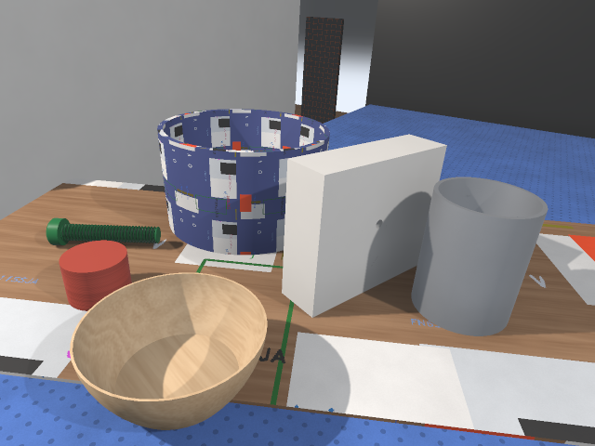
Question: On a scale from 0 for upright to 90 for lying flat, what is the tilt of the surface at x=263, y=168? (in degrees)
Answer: 1

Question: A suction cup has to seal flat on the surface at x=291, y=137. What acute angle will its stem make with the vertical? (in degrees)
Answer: 89

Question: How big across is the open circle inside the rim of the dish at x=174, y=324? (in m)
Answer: 0.102

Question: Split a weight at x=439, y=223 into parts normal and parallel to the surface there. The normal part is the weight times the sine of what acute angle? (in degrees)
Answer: 0

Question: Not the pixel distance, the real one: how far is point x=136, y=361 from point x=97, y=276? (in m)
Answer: 0.072

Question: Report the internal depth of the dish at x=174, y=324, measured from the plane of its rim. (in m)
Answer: 0.039

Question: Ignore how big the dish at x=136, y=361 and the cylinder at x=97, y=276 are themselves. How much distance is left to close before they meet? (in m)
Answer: 0.041

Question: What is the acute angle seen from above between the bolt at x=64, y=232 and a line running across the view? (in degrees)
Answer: 1

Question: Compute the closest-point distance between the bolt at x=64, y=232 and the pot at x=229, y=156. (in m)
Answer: 0.016

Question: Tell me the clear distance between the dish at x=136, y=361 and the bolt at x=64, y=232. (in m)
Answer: 0.109

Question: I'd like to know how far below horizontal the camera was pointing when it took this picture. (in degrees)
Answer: 27

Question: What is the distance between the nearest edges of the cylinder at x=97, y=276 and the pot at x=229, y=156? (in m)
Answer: 0.070

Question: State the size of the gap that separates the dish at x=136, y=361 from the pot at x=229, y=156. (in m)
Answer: 0.093

